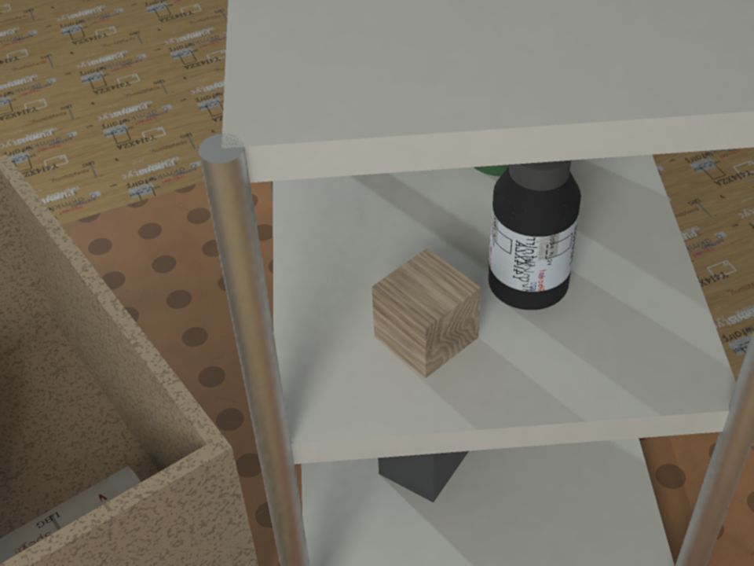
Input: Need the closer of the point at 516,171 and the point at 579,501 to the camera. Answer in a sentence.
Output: Comparing the point at 516,171 and the point at 579,501, the smaller distance from the camera belongs to the point at 516,171.
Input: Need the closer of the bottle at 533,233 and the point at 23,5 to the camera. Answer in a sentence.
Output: Comparing the bottle at 533,233 and the point at 23,5, the smaller distance from the camera belongs to the bottle at 533,233.
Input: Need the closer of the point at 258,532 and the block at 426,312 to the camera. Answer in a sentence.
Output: Comparing the point at 258,532 and the block at 426,312, the smaller distance from the camera belongs to the block at 426,312.
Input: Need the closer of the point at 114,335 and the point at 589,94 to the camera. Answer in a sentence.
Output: Comparing the point at 114,335 and the point at 589,94, the smaller distance from the camera belongs to the point at 589,94.
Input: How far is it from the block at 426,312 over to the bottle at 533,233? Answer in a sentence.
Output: The segment joining the block at 426,312 and the bottle at 533,233 has a length of 0.067 m.
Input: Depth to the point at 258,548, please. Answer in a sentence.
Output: The depth of the point at 258,548 is 0.726 m.
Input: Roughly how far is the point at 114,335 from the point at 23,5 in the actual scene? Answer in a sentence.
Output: In the real scene, the point at 114,335 and the point at 23,5 are separated by 2.126 m, point to point.
